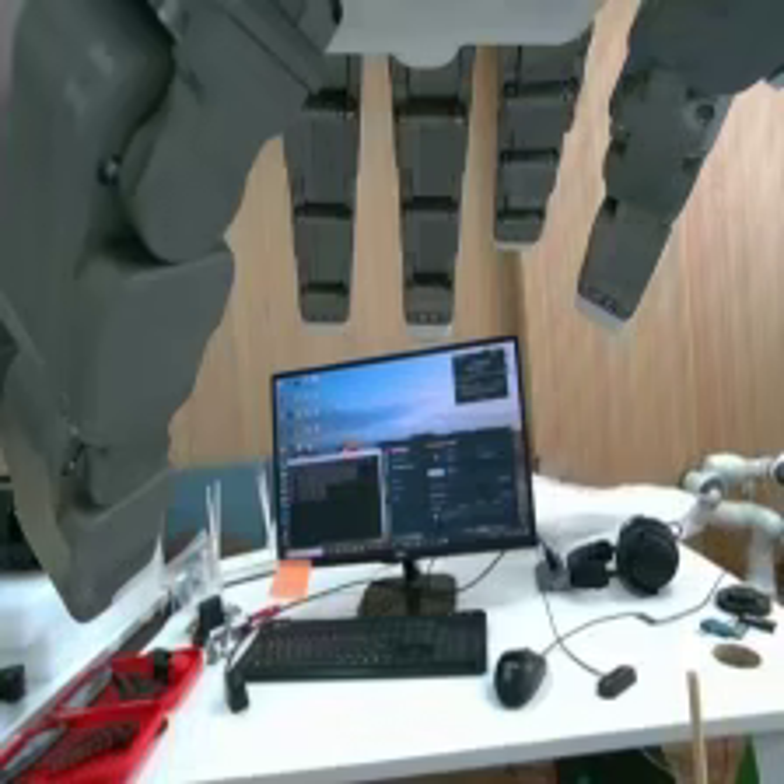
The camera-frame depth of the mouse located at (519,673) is 26.8 inches.
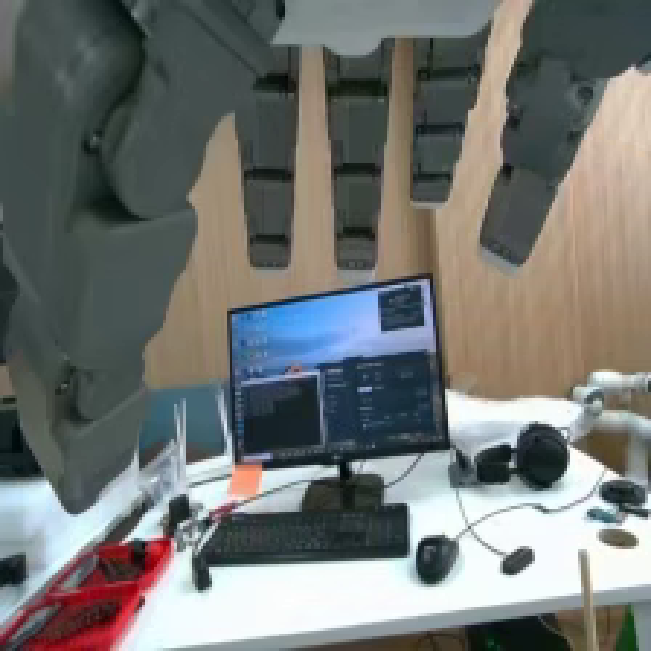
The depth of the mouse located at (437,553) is 26.8 inches.
